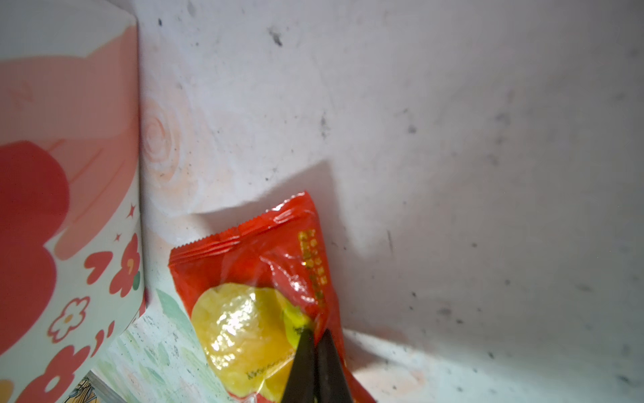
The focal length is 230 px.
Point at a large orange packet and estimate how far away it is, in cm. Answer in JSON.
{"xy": [251, 276], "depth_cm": 8.9}
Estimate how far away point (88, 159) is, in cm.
9.4
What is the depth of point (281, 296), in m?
0.086
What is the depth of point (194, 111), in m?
0.098
